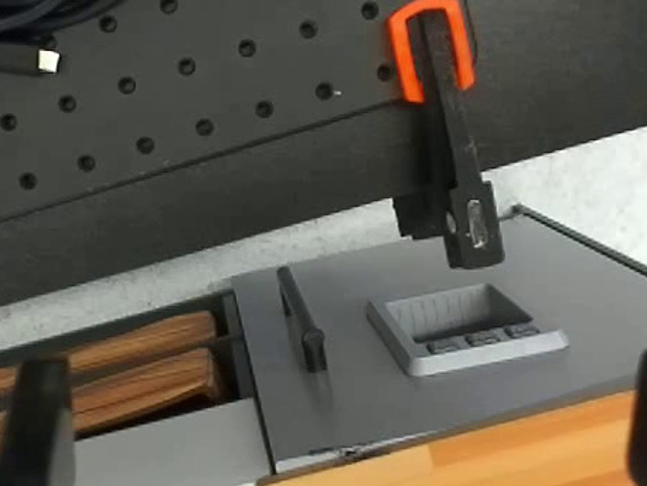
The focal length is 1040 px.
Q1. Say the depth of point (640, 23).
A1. 455 mm

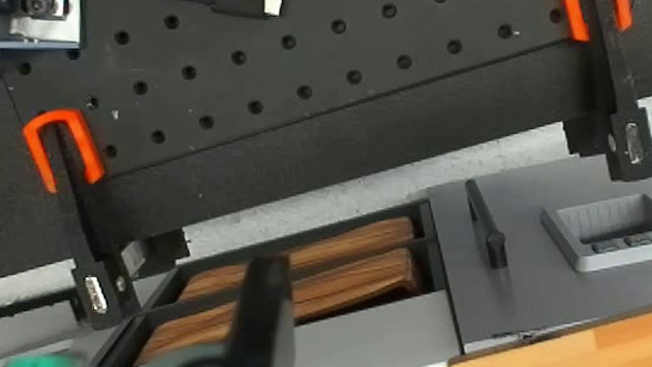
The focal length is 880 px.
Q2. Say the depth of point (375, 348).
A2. 697 mm

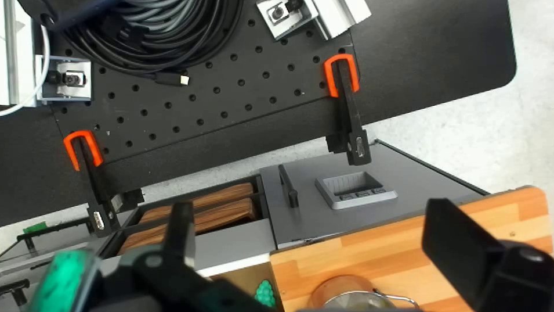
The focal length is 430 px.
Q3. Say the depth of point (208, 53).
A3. 419 mm

